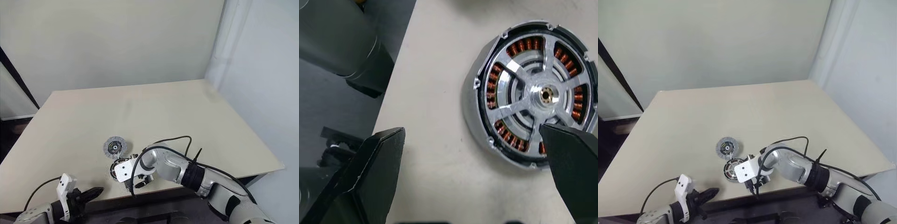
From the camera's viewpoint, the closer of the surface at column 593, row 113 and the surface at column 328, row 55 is the surface at column 593, row 113.
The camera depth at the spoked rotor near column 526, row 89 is 13.0 cm.
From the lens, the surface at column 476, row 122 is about 13.1 cm away.
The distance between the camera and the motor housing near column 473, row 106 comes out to 13.0 cm.
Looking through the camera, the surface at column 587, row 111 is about 14.3 cm away.
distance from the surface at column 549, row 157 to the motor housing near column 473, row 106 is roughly 5.3 cm
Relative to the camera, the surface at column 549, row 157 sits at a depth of 9.5 cm.
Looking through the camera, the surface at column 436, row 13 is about 14.3 cm away.
